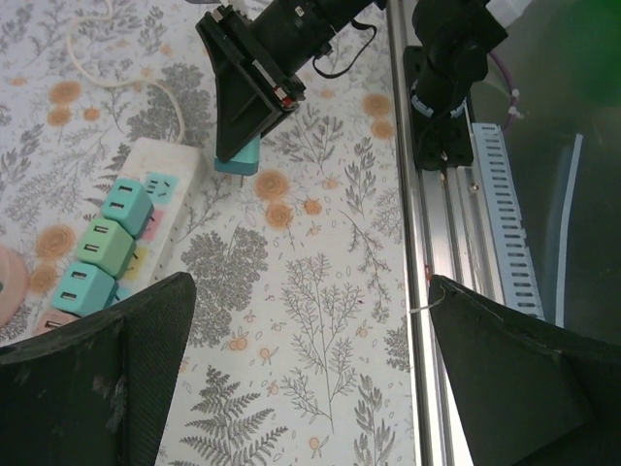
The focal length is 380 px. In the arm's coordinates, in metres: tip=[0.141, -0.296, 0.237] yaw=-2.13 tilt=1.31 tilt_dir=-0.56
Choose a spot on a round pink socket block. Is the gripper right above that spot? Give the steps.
Round pink socket block: at (14, 272)
Spot straight below the gripper: (310, 358)
Gap right in the picture ≈ -0.287 m
Gap up in the picture ≈ 0.073 m
Picture right, in the arm's axes = (cos(yaw), sin(yaw)) = (cos(-2.13), sin(-2.13)) = (-0.531, -0.848)
Picture up, in the arm's axes = (-sin(yaw), cos(yaw)) = (0.848, -0.531)
Move = gap right × picture right + gap up × picture up = -0.287 × (-0.531, -0.848) + 0.073 × (0.848, -0.531) = (0.214, 0.205) m
Target = tip + move = (0.141, -0.296) + (0.214, 0.205) = (0.355, -0.091) m
Length of the move = √(0.214² + 0.205²) = 0.296 m
Lined up (within 0.02 m)? 0.296 ≥ 0.02, so no
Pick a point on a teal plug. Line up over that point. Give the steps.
Teal plug: at (245, 164)
Spot straight below the gripper: (310, 358)
Gap right in the picture ≈ -0.067 m
Gap up in the picture ≈ 0.179 m
Picture right, in the arm's axes = (cos(yaw), sin(yaw)) = (cos(-2.13), sin(-2.13)) = (-0.531, -0.848)
Picture up, in the arm's axes = (-sin(yaw), cos(yaw)) = (0.848, -0.531)
Move = gap right × picture right + gap up × picture up = -0.067 × (-0.531, -0.848) + 0.179 × (0.848, -0.531) = (0.187, -0.038) m
Target = tip + move = (0.141, -0.296) + (0.187, -0.038) = (0.328, -0.334) m
Length of the move = √(0.187² + (-0.038)²) = 0.191 m
Already lined up (within 0.02 m)? 0.191 ≥ 0.02, so no
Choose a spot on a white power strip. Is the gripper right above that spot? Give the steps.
White power strip: at (169, 169)
Spot straight below the gripper: (310, 358)
Gap right in the picture ≈ -0.152 m
Gap up in the picture ≈ 0.189 m
Picture right, in the arm's axes = (cos(yaw), sin(yaw)) = (cos(-2.13), sin(-2.13)) = (-0.531, -0.848)
Picture up, in the arm's axes = (-sin(yaw), cos(yaw)) = (0.848, -0.531)
Move = gap right × picture right + gap up × picture up = -0.152 × (-0.531, -0.848) + 0.189 × (0.848, -0.531) = (0.241, 0.029) m
Target = tip + move = (0.141, -0.296) + (0.241, 0.029) = (0.382, -0.267) m
Length of the move = √(0.241² + 0.029²) = 0.243 m
Lined up (within 0.02 m)? 0.243 ≥ 0.02, so no
